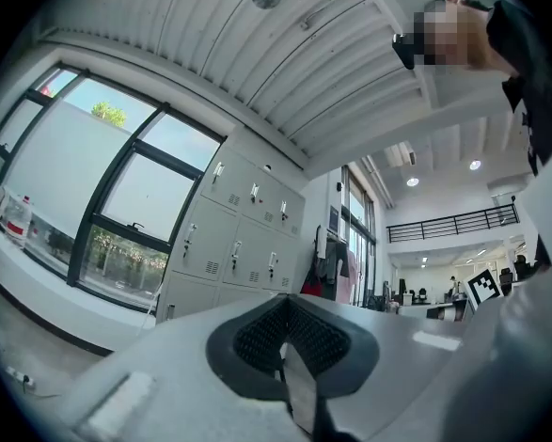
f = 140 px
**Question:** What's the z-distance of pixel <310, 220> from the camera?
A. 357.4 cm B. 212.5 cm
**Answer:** B.

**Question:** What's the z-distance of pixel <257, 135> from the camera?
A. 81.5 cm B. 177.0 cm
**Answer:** B.

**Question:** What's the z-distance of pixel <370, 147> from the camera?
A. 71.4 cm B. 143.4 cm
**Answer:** B.

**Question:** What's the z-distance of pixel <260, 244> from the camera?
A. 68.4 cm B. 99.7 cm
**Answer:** B.

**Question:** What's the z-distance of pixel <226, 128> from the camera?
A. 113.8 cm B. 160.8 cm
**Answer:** B.

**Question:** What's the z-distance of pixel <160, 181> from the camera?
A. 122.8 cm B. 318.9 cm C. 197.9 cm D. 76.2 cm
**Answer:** A.

